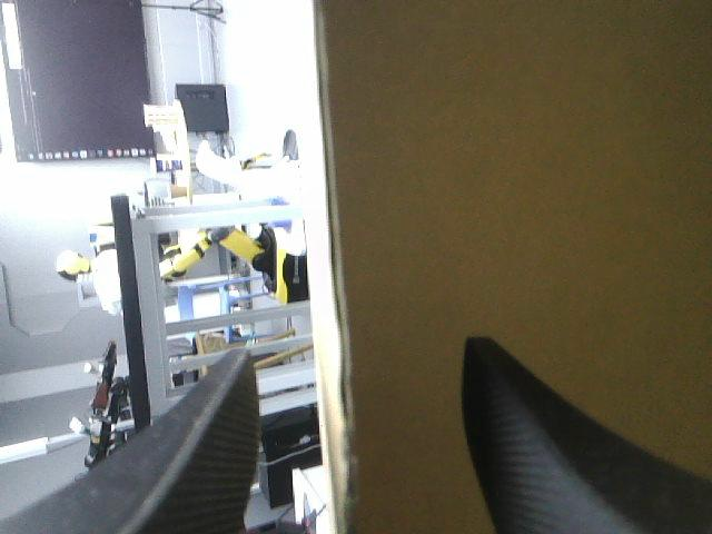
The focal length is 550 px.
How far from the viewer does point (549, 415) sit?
0.276 feet

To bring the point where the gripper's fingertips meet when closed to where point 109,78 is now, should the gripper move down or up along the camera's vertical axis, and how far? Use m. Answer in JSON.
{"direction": "up", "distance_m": 1.720}

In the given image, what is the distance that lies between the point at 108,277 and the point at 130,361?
2.359 feet

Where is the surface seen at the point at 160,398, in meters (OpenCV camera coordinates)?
(-0.646, 0.540, 1.875)

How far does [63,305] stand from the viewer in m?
5.747

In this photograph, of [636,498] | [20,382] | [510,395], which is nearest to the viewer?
[636,498]

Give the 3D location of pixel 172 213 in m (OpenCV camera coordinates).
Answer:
(-0.598, -0.089, 1.848)

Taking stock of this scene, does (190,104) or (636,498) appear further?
(190,104)

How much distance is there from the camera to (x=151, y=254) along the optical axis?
1.799 meters

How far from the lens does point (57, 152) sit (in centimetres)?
568.9

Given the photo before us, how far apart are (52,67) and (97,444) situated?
482.1cm

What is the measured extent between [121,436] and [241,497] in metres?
2.194

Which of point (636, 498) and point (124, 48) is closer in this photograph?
point (636, 498)

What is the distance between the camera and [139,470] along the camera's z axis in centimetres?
7.5

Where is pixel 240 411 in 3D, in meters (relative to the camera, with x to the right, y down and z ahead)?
(-0.021, 0.033, 0.105)

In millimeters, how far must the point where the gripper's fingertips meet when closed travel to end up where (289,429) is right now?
2390

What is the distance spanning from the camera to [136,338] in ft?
5.894

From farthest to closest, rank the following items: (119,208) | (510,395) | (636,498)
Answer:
(119,208) → (510,395) → (636,498)

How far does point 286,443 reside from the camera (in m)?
2.358

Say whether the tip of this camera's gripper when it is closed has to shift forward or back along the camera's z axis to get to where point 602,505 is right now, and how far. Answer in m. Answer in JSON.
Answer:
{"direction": "back", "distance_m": 0.059}

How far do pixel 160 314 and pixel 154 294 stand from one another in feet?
0.242

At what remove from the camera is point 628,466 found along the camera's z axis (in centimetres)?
7.0

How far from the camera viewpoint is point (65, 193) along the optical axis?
5.717 meters

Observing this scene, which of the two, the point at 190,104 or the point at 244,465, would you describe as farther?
the point at 190,104

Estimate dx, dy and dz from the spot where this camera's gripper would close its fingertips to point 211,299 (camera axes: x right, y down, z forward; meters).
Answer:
(-1.266, 0.513, 4.863)

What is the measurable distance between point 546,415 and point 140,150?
644.5 cm
